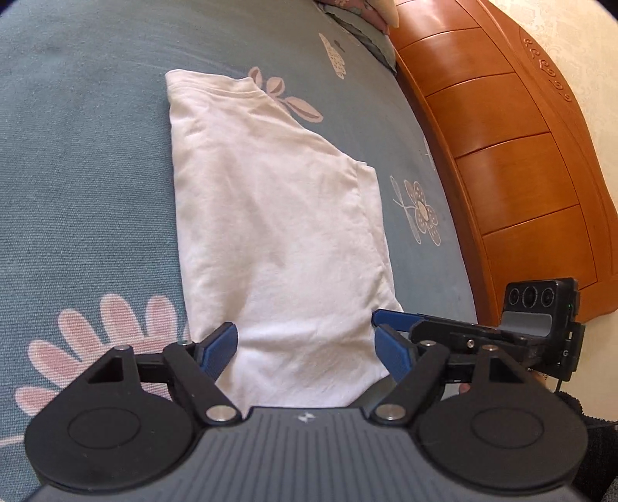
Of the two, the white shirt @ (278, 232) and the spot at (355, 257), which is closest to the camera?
The white shirt @ (278, 232).

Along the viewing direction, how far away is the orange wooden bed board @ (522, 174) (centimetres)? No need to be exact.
Roughly 68 centimetres.

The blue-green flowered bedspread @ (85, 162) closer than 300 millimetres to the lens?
Yes.

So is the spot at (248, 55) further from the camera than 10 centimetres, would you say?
Yes.

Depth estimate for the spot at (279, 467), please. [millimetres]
Roughly 43 millimetres.

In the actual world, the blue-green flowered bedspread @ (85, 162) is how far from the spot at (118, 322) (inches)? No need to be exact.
Roughly 4 inches.

